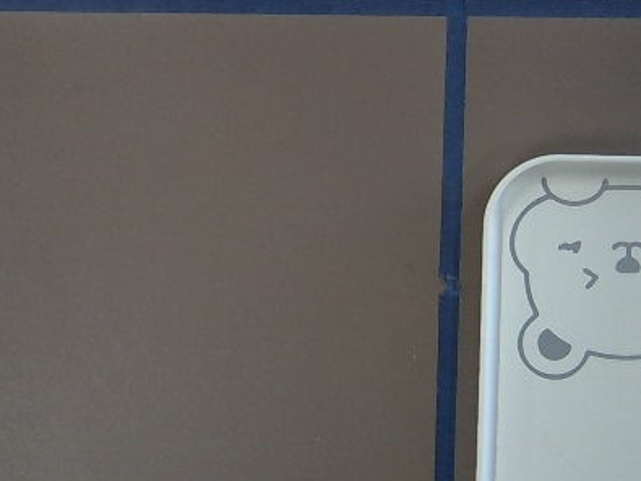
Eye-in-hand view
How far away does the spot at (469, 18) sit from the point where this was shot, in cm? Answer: 35.8 centimeters.
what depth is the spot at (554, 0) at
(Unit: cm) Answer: 35.5 centimeters.
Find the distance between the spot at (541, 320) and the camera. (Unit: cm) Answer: 37.2 centimeters.
